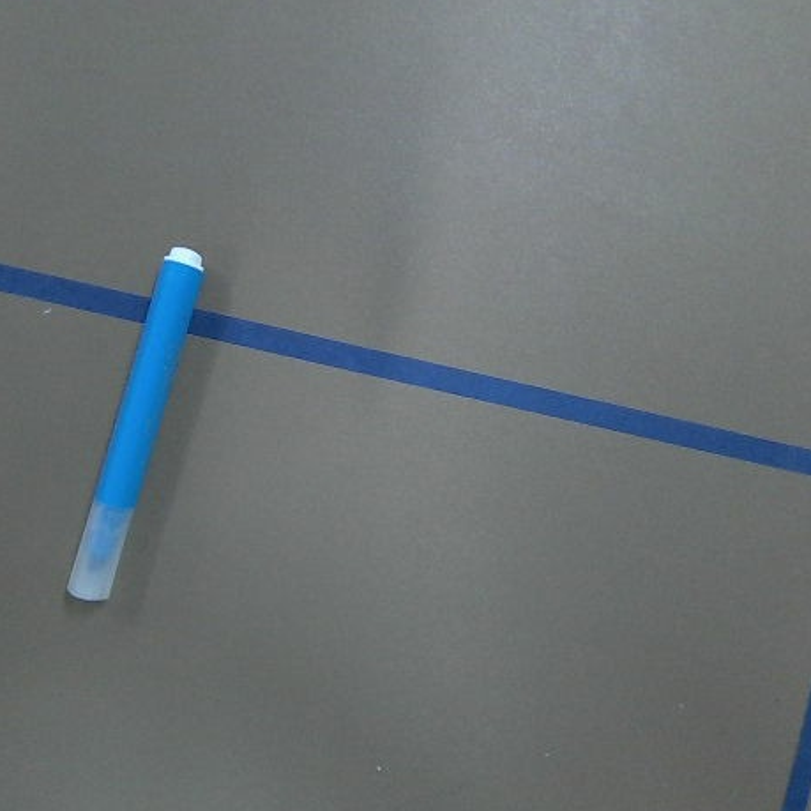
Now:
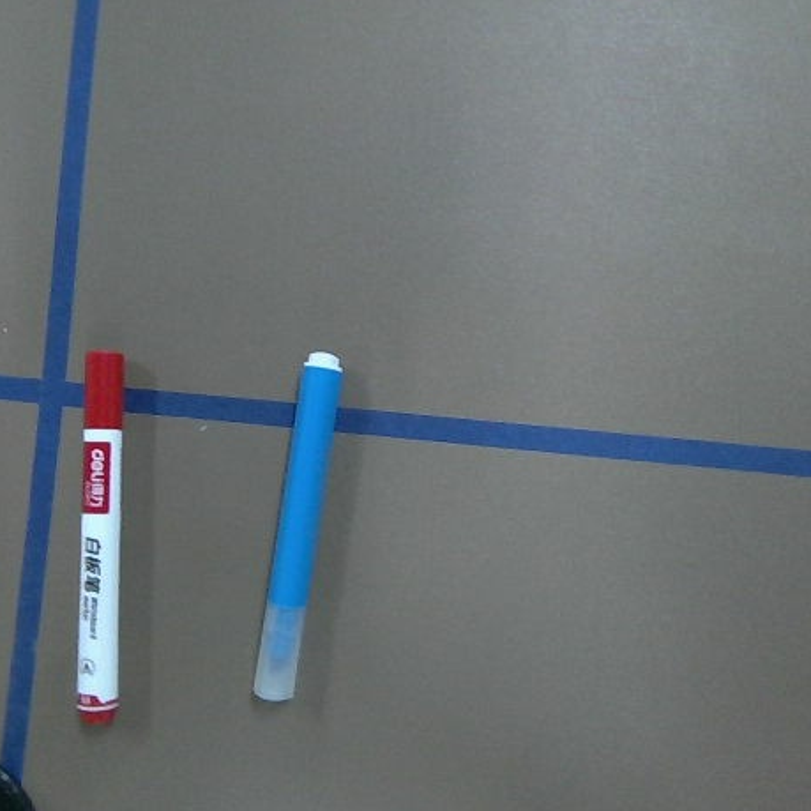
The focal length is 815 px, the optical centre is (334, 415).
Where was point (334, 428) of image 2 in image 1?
[188, 330]
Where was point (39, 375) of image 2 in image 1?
out of view
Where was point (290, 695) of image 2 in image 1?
[106, 596]
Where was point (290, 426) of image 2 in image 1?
[141, 321]
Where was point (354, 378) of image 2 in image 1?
[215, 280]
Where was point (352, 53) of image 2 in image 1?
out of view
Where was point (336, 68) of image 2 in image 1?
out of view
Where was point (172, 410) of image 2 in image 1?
[14, 288]
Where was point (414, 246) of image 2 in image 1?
[296, 151]
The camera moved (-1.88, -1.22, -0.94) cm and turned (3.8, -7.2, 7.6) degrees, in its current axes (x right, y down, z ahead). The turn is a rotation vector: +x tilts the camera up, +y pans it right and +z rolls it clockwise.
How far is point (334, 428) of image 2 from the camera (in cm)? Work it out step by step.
Same point in image 1: (188, 330)
Lens distortion: small
With the camera's turn undone = (188, 330) rotated by (-3.8, 7.2, -7.6) degrees = (286, 398)
Disparity in x = 286 - 334 = -48 px
Pixels from centre = 286 - 334 = -48 px
Depth = (focal length * move right - pixels from centre * move ahead) / disparity = (815 * (-1.88) - (-48) * (-0.94)) / (-48) = (-1532.2 - 45.12) / (-48) = -1577.32 / (-48) = 32.9 cm
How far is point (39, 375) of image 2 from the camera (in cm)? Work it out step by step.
Same point in image 1: out of view, so can't triangulate
Depth ≈ 33.8 cm
